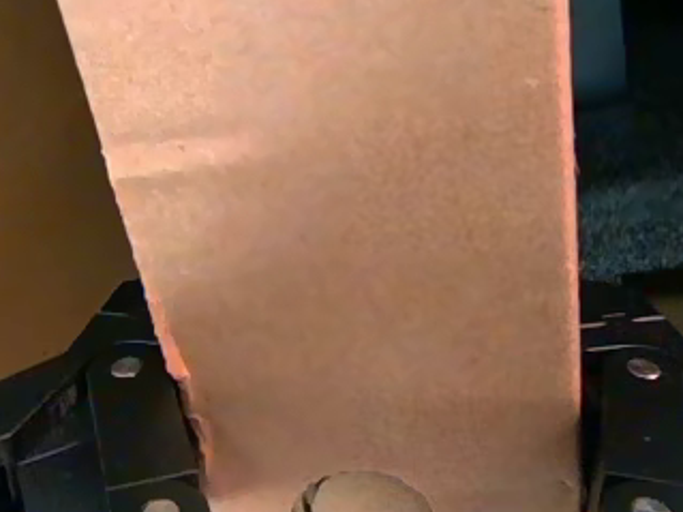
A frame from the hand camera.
What's the depth of the surface at (502,470) in this frame? In millimetres, please. 131 mm
Locate a small carton with one point. Answer missing if you can't see it. (345,198)
At what distance from the camera does the surface at (61,118) appear? In millimetres, please. 357 mm
